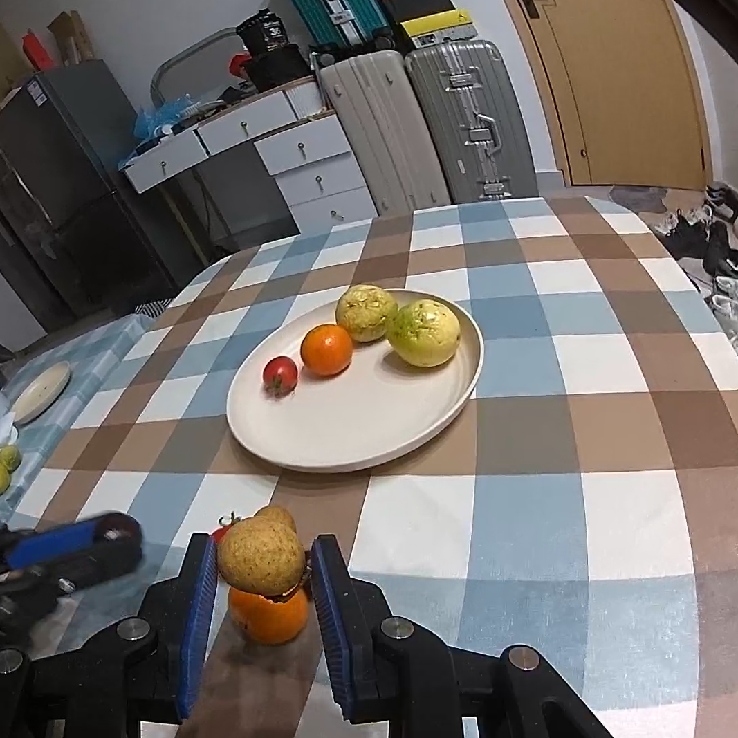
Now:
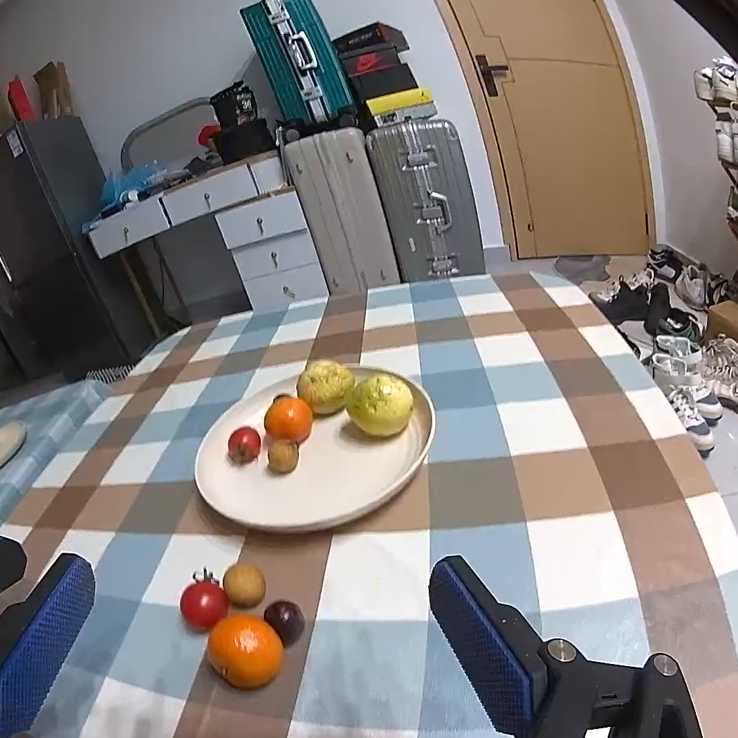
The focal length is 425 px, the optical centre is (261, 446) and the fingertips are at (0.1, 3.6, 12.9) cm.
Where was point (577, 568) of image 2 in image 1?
[631, 533]
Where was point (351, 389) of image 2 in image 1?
[393, 315]
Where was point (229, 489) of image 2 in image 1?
[262, 425]
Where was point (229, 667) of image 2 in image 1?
[249, 622]
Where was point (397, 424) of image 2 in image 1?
[442, 353]
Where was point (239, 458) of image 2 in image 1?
[275, 391]
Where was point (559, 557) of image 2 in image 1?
[614, 517]
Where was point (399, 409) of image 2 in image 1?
[444, 338]
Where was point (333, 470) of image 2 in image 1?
[373, 404]
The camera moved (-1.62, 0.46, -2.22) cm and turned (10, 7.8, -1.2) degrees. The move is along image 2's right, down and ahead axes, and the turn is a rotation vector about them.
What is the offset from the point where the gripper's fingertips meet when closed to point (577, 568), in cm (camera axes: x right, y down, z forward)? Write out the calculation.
Match in image 1: (631, 533)
Lens distortion: too large to triangulate
Estimated depth ≈ 18.1 cm
Right of the camera ≈ 17.6 cm
Down from the camera ≈ 6.8 cm
From the fingertips = (right, down, depth) - fingertips = (17.6, 6.8, 18.1) - (0.1, 3.6, 12.9) = (17.5, 3.2, 5.2) cm
Is that point where the fingertips would close? no
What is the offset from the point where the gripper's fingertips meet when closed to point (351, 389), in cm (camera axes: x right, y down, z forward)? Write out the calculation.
Match in image 1: (393, 315)
Lens distortion: too large to triangulate
Estimated depth ≈ 35.5 cm
Right of the camera ≈ 7.7 cm
Down from the camera ≈ -4.8 cm
From the fingertips = (right, down, depth) - fingertips = (7.7, -4.8, 35.5) - (0.1, 3.6, 12.9) = (7.6, -8.4, 22.6) cm
Is that point where the fingertips would close? no
